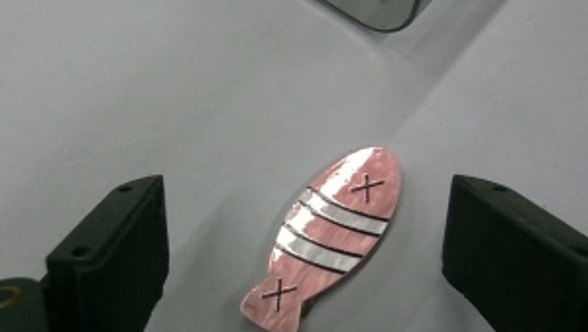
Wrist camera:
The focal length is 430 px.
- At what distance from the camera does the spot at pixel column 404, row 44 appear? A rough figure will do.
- 14 centimeters.
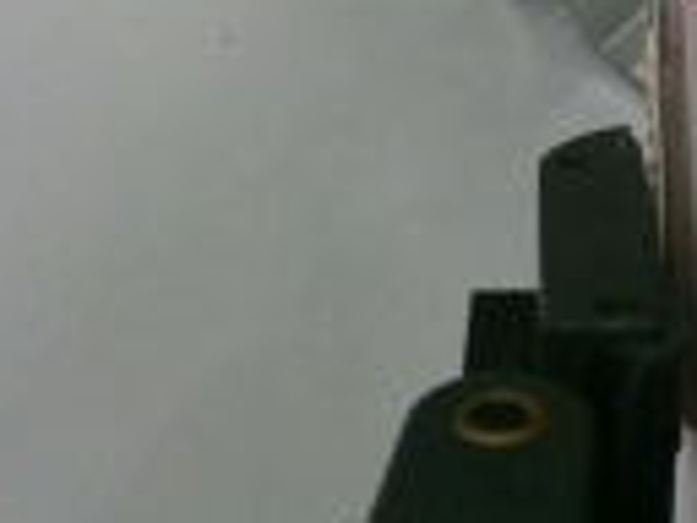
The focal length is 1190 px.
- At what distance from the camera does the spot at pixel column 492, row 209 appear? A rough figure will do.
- 18 centimeters.
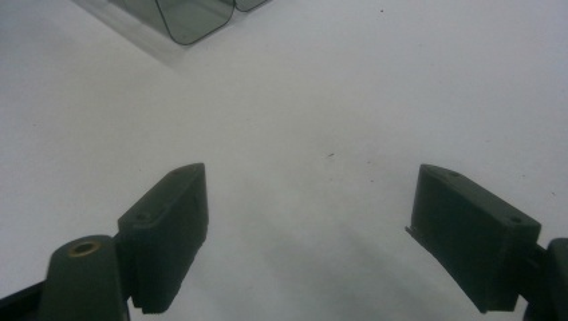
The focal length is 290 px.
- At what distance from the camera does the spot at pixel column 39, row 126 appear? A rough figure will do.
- 21 centimeters.
